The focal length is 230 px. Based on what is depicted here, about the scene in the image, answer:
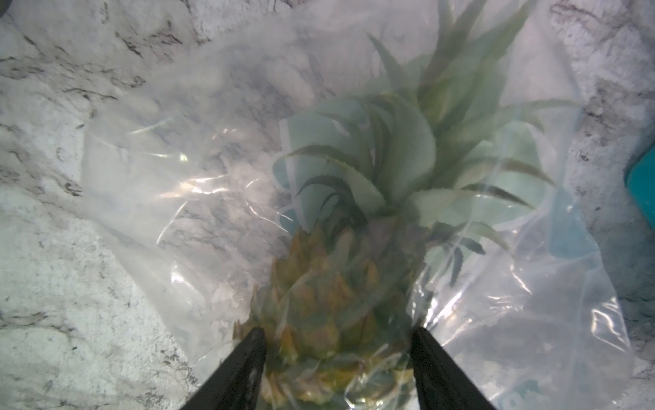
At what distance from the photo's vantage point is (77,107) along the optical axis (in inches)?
5.46

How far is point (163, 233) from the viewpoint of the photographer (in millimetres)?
159

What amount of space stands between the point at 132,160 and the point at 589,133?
1.044 ft

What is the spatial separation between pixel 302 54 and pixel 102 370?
0.875 ft

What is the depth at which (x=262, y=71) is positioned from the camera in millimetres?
142

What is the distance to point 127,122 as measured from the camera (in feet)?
0.468

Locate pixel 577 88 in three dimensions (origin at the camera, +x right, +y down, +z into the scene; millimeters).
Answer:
(169, -79, 160)

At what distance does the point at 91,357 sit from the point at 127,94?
18.7 cm

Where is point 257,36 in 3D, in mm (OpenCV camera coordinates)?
(-46, -97, 138)

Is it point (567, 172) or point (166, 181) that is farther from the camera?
point (567, 172)

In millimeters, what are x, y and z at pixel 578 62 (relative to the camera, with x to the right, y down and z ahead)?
(165, -94, 155)

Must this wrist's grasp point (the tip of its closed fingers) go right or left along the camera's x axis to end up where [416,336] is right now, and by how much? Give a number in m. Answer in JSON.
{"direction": "right", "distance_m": 0.033}

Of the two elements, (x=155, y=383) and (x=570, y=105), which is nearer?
(x=570, y=105)

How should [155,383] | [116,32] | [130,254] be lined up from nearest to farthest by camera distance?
1. [116,32]
2. [130,254]
3. [155,383]

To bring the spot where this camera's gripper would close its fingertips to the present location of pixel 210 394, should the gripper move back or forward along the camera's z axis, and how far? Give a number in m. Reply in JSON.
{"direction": "back", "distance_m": 0.040}

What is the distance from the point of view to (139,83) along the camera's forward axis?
0.454 feet

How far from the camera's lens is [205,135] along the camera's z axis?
0.484 feet

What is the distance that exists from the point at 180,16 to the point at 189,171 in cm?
8.4

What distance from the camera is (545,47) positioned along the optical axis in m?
0.152

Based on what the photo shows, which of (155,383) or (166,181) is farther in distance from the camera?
(155,383)

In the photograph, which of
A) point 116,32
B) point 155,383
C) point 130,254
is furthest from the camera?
point 155,383

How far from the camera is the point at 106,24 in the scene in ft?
0.430

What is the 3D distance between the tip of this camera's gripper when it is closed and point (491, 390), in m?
0.218

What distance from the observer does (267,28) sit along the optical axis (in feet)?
0.450

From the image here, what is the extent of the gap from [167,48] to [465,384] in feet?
0.672

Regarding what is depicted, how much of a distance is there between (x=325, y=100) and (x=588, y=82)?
0.183 metres

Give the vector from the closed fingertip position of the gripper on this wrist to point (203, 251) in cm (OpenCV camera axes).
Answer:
(-9.4, -2.2, 6.9)
